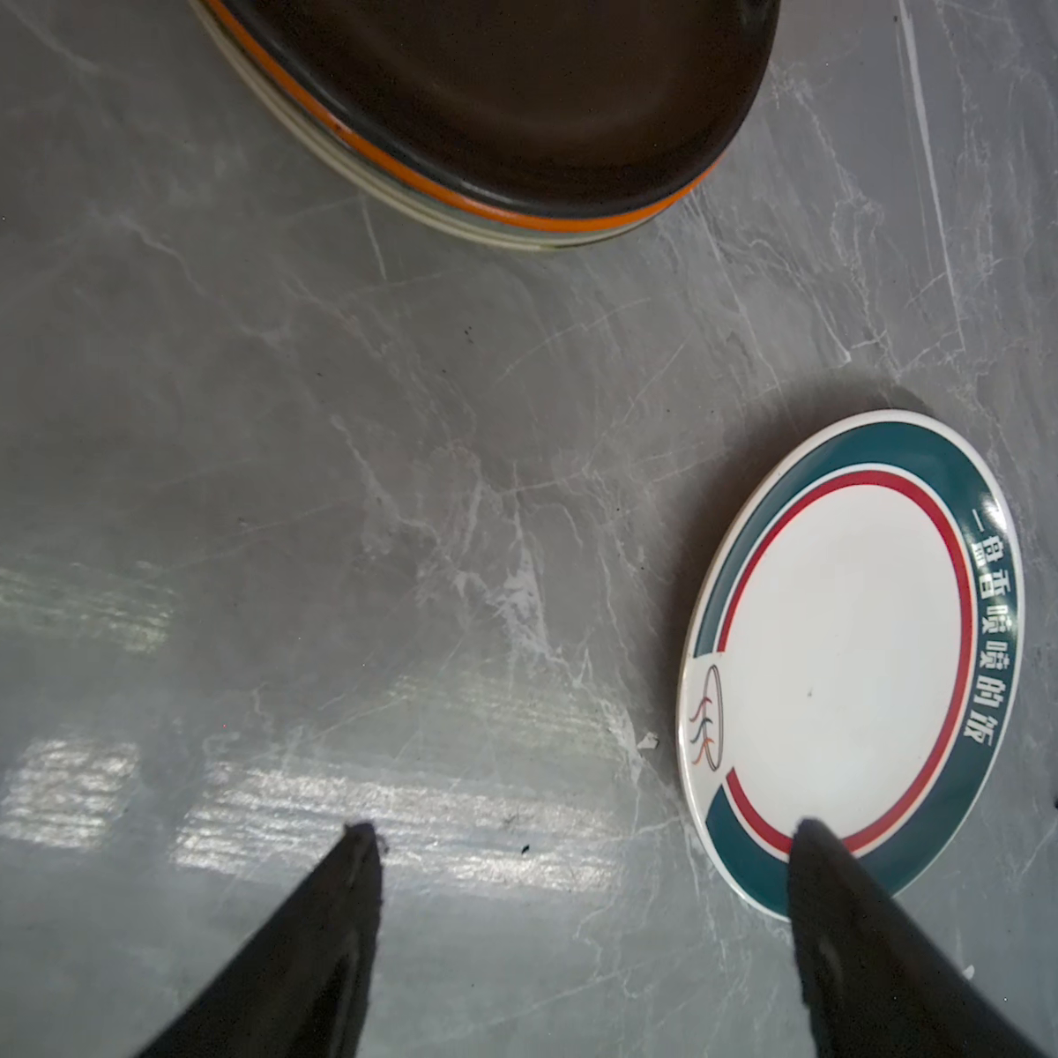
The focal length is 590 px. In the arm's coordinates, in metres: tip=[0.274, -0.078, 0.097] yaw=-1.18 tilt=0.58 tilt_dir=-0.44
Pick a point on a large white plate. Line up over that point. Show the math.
Large white plate: at (853, 641)
Going straight down, the gripper lands at: (451, 683)
Offset right in the picture: about 0.156 m
Offset up in the picture: about -0.007 m (as if seen from straight overhead; perspective puts the point's pixel above the landing spot)
Picture right, in the arm's axes = (cos(yaw), sin(yaw)) = (cos(-1.18), sin(-1.18)) = (0.381, -0.925)
Picture up, in the arm's axes = (-sin(yaw), cos(yaw)) = (0.925, 0.381)
Move = offset right * picture right + offset up * picture up = 0.156 * (0.381, -0.925) + (-0.007) * (0.925, 0.381) = (0.053, -0.147) m
New position = tip + move = (0.274, -0.078) + (0.053, -0.147) = (0.327, -0.225) m
Distance to move = sqrt(0.053^2 + (-0.147)^2) = 0.156 m
Already lined up (within 0.02 m)? 0.156 >= 0.02, so no
